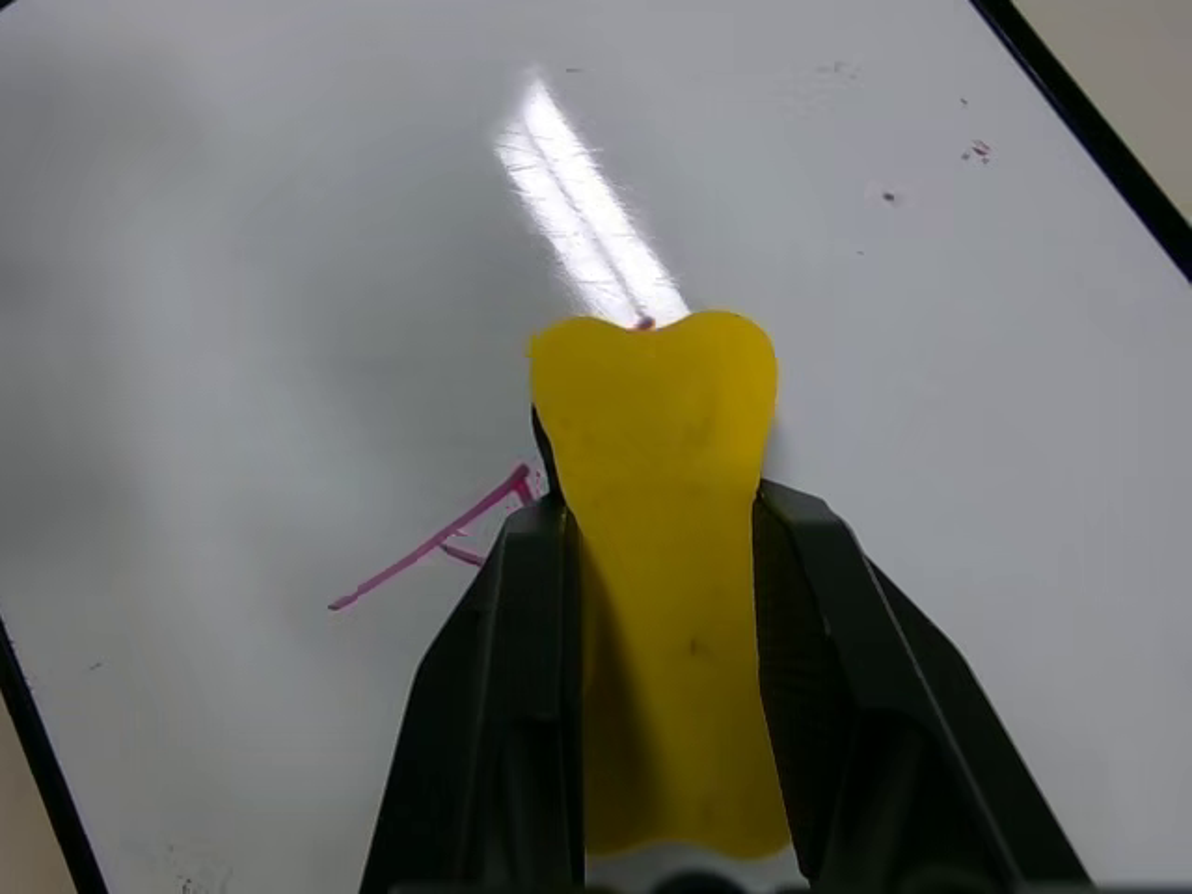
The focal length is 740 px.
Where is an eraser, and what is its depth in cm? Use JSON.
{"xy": [663, 559], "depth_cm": 9.1}
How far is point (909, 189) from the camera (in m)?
0.12
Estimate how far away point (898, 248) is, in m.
0.12
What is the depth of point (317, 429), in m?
0.12
